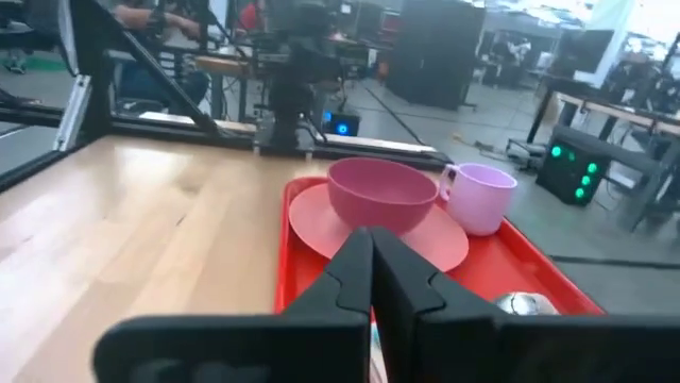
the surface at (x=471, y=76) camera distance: 501.7 centimeters.
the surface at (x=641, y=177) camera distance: 302.3 centimeters.
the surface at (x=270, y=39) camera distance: 51.4 centimeters.
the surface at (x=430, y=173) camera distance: 74.6 centimeters.
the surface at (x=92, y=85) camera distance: 61.8 centimeters.
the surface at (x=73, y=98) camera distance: 60.1 centimeters.
